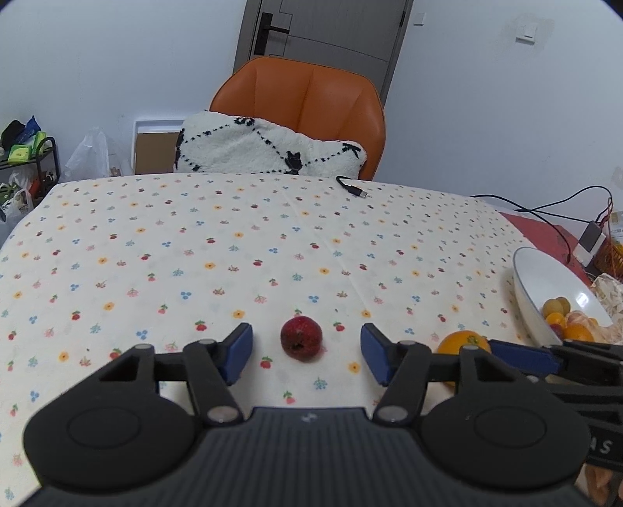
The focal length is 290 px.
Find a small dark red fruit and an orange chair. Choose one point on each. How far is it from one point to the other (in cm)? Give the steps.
Small dark red fruit: at (301, 337), depth ≈ 15.7 cm
Orange chair: at (308, 98), depth ≈ 74.4 cm
Gap across the image ≈ 51.0 cm
Depth gap = 74.4 − 15.7 = 58.7 cm
Distance = √(gap across the image² + depth gap²) = √(51.0² + 58.7²) = 77.8 cm
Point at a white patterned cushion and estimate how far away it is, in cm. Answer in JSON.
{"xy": [269, 150], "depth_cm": 66.5}
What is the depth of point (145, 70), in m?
1.044
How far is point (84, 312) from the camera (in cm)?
14.9
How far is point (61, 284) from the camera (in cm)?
15.7
